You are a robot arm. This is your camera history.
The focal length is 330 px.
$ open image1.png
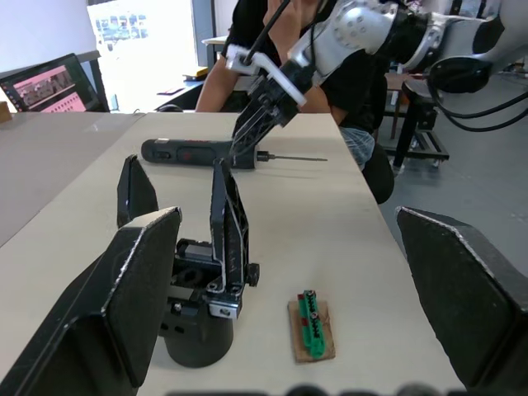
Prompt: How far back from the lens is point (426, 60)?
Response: 14.6 inches.

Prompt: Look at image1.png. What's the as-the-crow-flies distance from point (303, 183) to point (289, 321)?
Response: 7.9 inches.

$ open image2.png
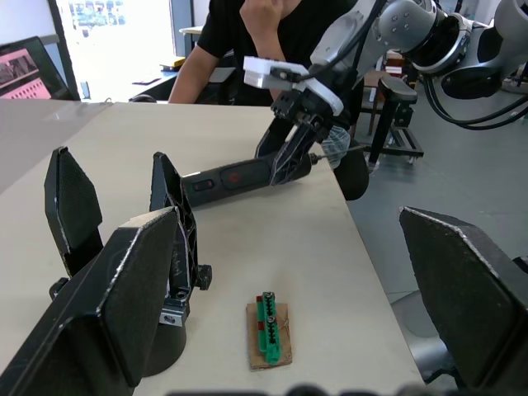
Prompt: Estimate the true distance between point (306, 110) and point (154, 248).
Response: 11.1 inches.

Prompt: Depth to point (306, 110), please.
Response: 13.2 inches.

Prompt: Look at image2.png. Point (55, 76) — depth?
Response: 36.3 inches.

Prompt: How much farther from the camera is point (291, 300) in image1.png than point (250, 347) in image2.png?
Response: 1.7 inches.

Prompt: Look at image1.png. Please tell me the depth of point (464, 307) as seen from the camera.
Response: 2.7 inches.

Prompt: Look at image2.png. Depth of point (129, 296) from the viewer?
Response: 2.6 inches.

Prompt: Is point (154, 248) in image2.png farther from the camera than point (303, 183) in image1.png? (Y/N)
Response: N.

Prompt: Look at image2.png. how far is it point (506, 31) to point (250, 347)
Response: 13.3 inches.

